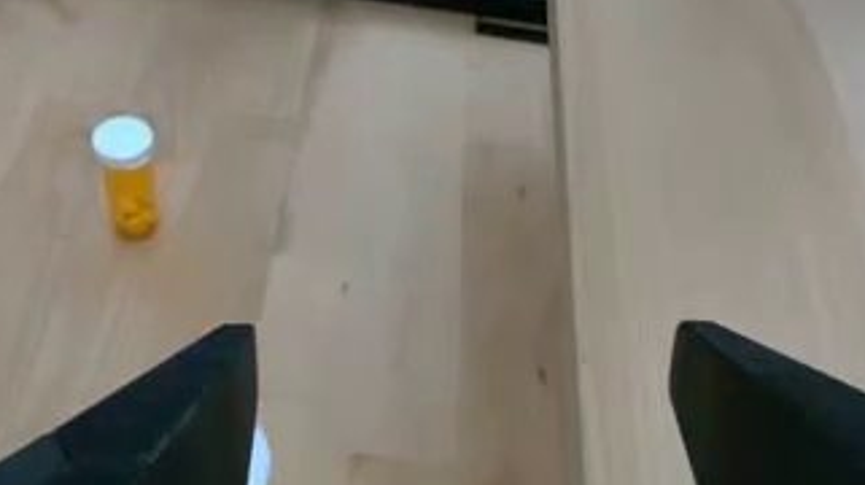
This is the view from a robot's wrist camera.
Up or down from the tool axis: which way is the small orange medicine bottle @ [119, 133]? down
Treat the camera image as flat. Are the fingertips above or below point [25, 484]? above
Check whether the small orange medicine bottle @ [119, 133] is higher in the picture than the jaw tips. yes
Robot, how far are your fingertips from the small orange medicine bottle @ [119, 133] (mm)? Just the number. 309
